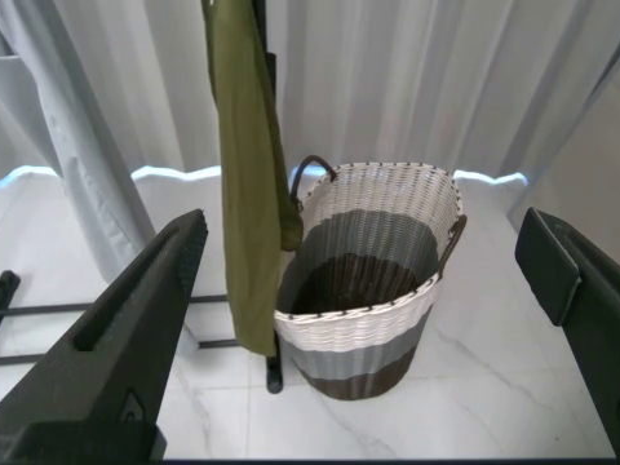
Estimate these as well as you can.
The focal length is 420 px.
- pixel 606,196-pixel 186,101 closer to camera: Pixel 606,196
- pixel 486,26 depth: 1.20 meters
- pixel 382,98 depth (from camera): 1.40 meters
- farther from lens, pixel 357,140 or pixel 293,70: Pixel 357,140
- pixel 289,386 distance from viewpoint: 1.05 meters
